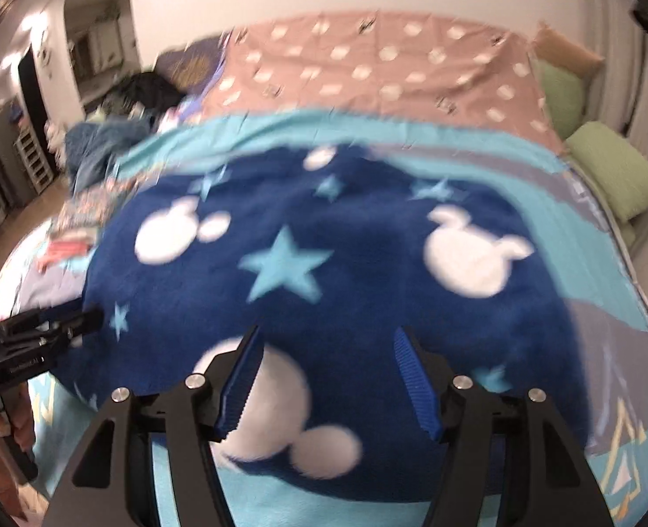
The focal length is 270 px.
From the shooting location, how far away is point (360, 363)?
0.130 metres

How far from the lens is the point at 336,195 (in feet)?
0.718

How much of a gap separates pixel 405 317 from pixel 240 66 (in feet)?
4.081

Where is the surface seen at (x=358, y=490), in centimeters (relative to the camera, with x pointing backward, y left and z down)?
(-9.2, -1.6, 10.5)

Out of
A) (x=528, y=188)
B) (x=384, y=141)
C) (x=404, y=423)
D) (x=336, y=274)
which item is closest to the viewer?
(x=404, y=423)

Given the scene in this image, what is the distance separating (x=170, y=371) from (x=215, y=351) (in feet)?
0.115

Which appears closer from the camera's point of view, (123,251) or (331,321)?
(331,321)

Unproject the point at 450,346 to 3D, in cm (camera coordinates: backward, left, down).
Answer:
(-13.2, -6.9, 4.5)

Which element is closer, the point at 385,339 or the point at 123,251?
the point at 385,339

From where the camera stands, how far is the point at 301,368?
0.423 feet

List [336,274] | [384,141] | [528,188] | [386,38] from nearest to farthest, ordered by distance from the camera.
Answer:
[336,274]
[528,188]
[384,141]
[386,38]

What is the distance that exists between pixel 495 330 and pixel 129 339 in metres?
0.237

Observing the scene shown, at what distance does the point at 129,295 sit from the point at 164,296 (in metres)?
0.039

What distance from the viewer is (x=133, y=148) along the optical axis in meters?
0.704

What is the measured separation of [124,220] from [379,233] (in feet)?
0.818

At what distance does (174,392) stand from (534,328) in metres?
0.186

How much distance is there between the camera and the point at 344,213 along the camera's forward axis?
0.646 feet

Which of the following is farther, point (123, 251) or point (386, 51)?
point (386, 51)

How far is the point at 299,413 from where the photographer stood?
0.115 m

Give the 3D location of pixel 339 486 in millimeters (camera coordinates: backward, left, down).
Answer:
(-94, -7, 103)

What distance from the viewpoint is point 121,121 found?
0.697 meters

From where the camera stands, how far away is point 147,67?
3.583 ft

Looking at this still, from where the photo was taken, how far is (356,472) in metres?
0.097
